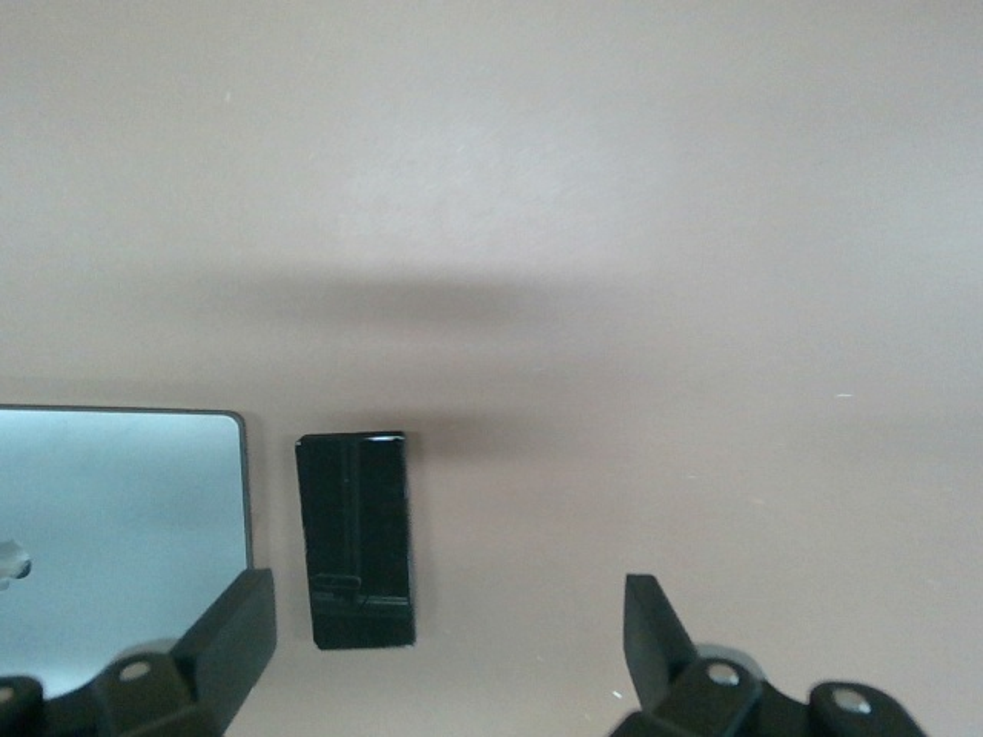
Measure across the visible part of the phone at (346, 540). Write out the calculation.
Actual size: about 7.1 cm
Opposite edges: (307, 543), (409, 537)
Apparent size = sqrt((409 - 307)^2 + (543 - 537)^2) = 102 px
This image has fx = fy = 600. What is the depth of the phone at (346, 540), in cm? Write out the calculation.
Depth = focal length * actual size / apparent size = 600 * 7.1 / 102 = 41.8 cm
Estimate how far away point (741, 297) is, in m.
0.398
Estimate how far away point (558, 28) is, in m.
0.356
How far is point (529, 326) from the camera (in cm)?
39.3
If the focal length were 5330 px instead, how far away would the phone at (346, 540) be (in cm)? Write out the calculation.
Depth = focal length * actual size / apparent size = 5330 * 7.1 / 102 = 371.0 cm
